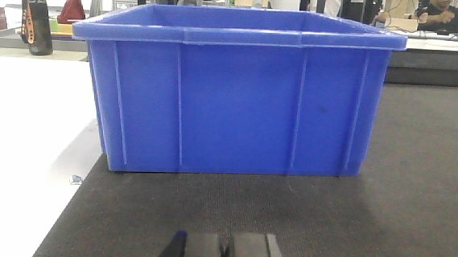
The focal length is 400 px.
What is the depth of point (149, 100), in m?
0.444
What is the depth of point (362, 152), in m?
0.488
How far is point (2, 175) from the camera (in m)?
0.522
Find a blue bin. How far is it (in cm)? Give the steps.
Location: (206, 88)
Opposite edges: (94, 87), (379, 92)
Size in pixels = sqrt((379 - 94)^2 + (92 - 87)^2) = 285 px
Physical size: about 31.7 cm
Distance from the camera = focal length * physical size / size in pixels = 400 * 31.7 / 285 = 44.5 cm
